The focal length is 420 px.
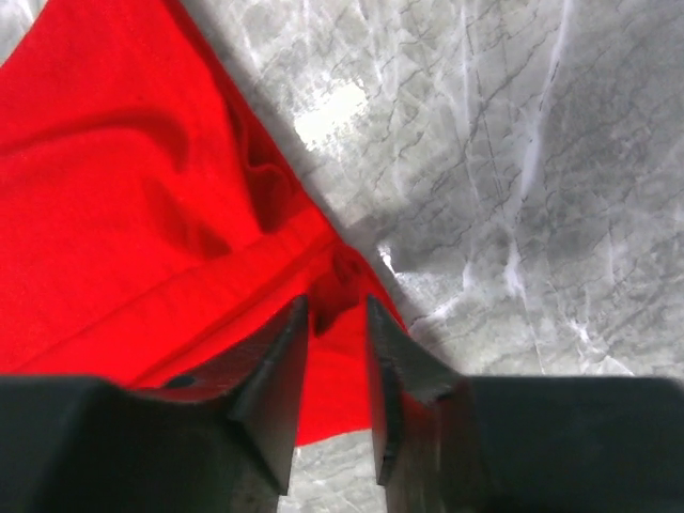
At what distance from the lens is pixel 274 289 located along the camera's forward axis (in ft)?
0.594

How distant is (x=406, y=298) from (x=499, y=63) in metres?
0.088

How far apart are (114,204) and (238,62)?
3.34 inches

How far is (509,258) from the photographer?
145mm

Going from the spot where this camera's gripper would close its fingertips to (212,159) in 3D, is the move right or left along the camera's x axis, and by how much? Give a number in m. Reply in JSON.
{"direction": "left", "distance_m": 0.042}

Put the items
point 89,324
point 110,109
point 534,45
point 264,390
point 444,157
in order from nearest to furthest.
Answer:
point 264,390, point 534,45, point 444,157, point 110,109, point 89,324

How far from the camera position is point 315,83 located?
0.445 feet

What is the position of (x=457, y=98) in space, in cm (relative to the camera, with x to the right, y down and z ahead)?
(3.2, -4.7, 12.6)

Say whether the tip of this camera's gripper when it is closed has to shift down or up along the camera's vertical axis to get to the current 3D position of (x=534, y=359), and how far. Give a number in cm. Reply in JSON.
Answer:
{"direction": "down", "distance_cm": 2.2}

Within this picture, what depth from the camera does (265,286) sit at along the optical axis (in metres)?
0.180

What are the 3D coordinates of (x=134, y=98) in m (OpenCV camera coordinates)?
(-0.079, -0.057, 0.151)

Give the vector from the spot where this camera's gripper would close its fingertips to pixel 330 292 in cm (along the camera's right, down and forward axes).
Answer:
(-0.3, -0.3, 2.0)

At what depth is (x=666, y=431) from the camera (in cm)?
3.1

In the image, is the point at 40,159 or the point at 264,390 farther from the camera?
the point at 40,159

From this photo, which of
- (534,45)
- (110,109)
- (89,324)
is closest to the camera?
(534,45)

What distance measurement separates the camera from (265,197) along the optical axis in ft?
0.482

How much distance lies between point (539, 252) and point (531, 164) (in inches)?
1.22

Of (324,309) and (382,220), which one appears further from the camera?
(324,309)

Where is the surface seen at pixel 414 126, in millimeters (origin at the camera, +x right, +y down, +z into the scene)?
(20, -41, 133)

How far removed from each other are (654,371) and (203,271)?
7.08 inches

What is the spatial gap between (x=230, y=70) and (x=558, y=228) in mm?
121

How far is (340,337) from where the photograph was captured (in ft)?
0.590

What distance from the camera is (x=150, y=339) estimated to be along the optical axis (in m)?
0.219

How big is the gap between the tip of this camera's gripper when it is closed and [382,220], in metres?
0.035

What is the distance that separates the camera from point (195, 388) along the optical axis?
2.78 inches

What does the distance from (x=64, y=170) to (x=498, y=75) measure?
17.1 cm

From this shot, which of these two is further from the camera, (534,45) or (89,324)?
(89,324)
